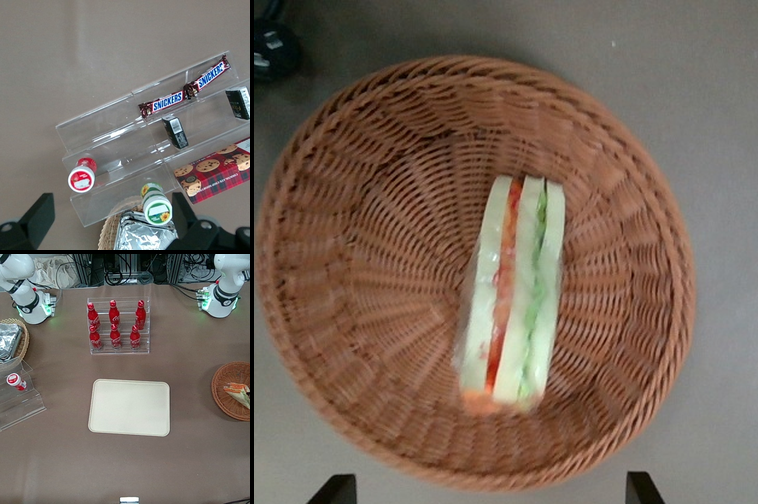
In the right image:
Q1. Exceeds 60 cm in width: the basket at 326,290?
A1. No.

